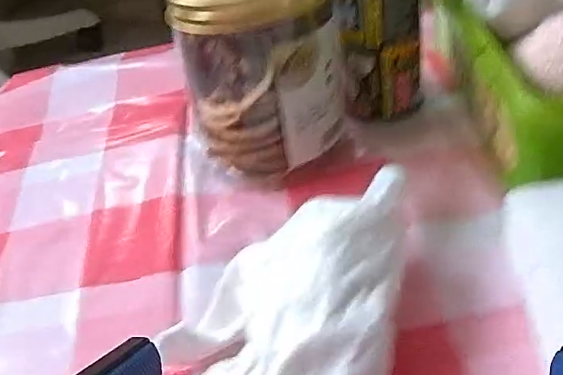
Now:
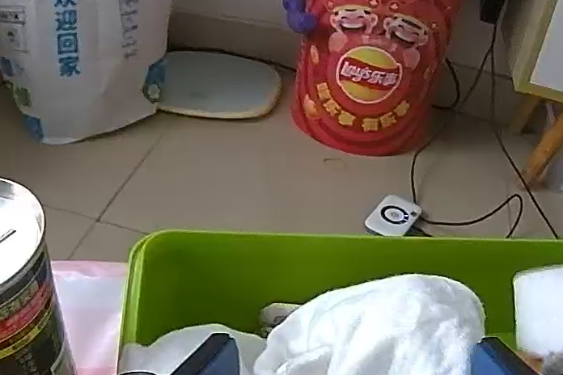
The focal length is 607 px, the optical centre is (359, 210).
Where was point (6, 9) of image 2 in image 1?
out of view
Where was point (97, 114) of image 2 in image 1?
hidden
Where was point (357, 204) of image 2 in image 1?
hidden
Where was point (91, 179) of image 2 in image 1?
hidden
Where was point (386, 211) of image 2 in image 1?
hidden
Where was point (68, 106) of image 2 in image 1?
hidden
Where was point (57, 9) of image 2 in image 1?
out of view
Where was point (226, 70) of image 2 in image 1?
out of view
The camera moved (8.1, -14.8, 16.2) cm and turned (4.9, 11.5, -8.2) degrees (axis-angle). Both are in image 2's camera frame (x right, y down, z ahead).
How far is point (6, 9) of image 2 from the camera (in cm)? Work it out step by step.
Match in image 1: out of view, so can't triangulate
Estimated depth ~ 77.8 cm
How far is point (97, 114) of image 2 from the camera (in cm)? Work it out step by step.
Match in image 1: hidden, so can't triangulate
Estimated depth ~ 92.1 cm
